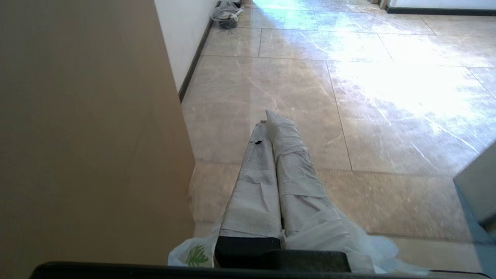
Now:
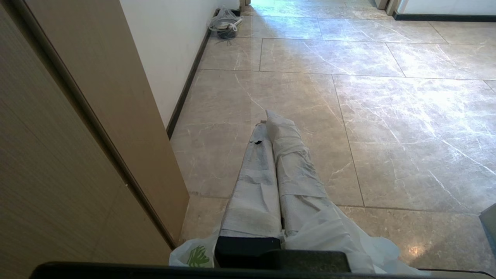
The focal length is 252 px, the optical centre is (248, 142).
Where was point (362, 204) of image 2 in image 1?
[350, 169]
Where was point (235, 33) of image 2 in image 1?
[235, 23]
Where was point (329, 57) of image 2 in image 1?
[324, 45]
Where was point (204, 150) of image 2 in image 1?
[207, 124]
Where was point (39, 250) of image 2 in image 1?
[104, 132]
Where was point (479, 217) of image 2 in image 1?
[452, 179]
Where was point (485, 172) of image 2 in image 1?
[461, 143]
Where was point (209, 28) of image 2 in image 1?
[211, 18]
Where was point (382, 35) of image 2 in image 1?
[375, 26]
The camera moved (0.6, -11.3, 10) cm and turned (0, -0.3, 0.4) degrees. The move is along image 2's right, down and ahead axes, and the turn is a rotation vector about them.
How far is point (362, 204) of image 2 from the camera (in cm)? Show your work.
Same point in image 1: (350, 169)
Lens distortion: small
Without the rotation = (350, 169) rotated by (0, 0.3, -0.4) degrees = (352, 168)
Disparity in y = 168 - 204 = -36 px
Pixels from centre = 168 - 142 = 26 px
Depth = (focal length × move down - pixels from centre × move ahead) / disparity = (252 × (-11.3) - 26 × 10) / (-36) = (-2847.6 - 260) / (-36) = -3107.6 / (-36) = 86.3 cm
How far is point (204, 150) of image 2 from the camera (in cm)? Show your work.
Same point in image 1: (207, 124)
Lens distortion: small
Without the rotation = (207, 124) rotated by (0, 0.3, -0.4) degrees = (208, 124)
Disparity in y = 124 - 150 = -26 px
Pixels from centre = 124 - 142 = -18 px
Depth = (focal length × move down - pixels from centre × move ahead) / disparity = (252 × (-11.3) - (-18) × 10) / (-26) = (-2847.6 - (-180)) / (-26) = -2667.6 / (-26) = 102.6 cm
